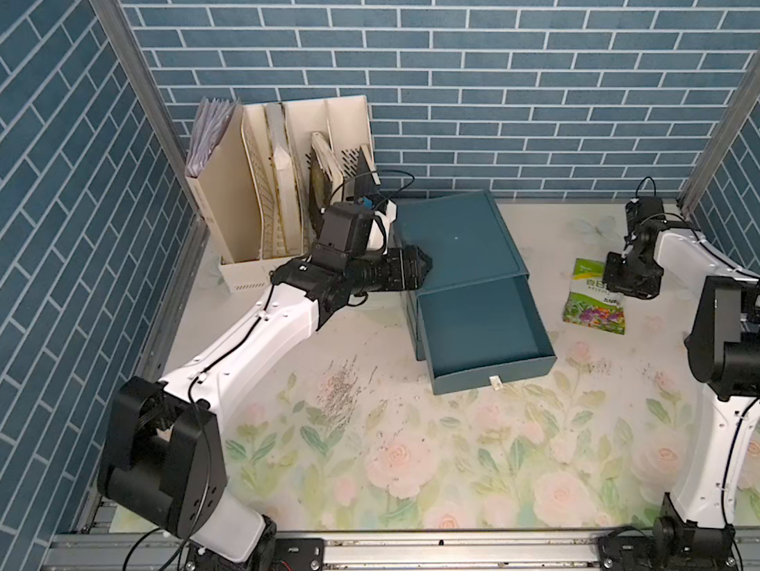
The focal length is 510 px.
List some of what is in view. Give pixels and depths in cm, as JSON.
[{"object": "dark striped notebook", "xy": [353, 161], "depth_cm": 117.5}, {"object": "purple folder stack", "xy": [214, 116], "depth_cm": 95.8}, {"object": "white file organizer", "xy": [255, 187], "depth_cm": 104.1}]
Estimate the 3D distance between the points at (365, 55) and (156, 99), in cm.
43.5
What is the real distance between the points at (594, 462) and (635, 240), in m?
0.379
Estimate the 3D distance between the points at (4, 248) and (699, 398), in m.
0.909
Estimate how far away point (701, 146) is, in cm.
115.5
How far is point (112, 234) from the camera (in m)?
0.928
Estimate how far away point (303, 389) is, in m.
0.933
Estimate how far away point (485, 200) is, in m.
0.936
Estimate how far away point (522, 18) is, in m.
0.933
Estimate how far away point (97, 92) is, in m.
0.890
